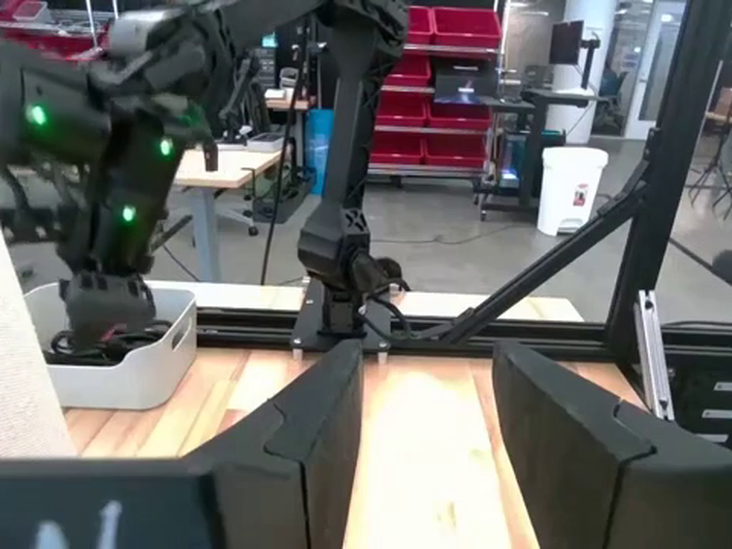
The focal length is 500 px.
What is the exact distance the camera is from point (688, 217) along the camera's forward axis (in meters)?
4.062

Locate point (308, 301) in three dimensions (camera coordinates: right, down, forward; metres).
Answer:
(-0.080, 0.037, 0.697)

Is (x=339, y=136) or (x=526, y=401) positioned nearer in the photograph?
(x=526, y=401)

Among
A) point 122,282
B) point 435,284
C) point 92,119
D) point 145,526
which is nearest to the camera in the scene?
point 145,526

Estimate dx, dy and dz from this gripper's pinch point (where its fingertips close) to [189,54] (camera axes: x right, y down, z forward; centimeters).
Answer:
(-14.4, -18.2, 26.0)

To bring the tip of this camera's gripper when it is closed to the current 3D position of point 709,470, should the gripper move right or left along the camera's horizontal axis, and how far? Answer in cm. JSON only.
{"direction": "right", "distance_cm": 1.7}

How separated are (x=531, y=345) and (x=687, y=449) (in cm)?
61.5

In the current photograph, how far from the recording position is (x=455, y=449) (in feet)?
1.601

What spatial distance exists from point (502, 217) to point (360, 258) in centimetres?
349.2

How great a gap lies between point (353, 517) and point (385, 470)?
60 mm

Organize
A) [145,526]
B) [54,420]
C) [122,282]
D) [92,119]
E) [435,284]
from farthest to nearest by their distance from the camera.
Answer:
[435,284] → [122,282] → [92,119] → [54,420] → [145,526]

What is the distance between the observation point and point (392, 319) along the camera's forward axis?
2.214ft

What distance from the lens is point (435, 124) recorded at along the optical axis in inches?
154.90

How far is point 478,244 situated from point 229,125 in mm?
1735

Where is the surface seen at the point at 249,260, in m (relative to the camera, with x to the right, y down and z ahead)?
(-0.662, -0.082, 2.843)

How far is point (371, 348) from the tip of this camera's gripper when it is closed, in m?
0.509

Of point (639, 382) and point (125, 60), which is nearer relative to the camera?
point (125, 60)

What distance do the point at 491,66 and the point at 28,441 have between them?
155.44 inches

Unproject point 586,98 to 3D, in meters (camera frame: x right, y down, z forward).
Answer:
(1.568, -1.254, 3.441)

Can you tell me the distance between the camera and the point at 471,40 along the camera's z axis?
11.782ft

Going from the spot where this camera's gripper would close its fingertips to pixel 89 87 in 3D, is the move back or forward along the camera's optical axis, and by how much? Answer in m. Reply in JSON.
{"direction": "forward", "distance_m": 0.234}

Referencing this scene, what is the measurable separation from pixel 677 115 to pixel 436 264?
2.469 m

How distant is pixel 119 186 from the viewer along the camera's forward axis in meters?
0.377

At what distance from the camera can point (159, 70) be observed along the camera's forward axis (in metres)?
0.359

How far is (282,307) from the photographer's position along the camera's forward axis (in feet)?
2.371

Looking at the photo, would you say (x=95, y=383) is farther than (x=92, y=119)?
Yes

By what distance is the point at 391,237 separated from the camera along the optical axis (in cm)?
337.9
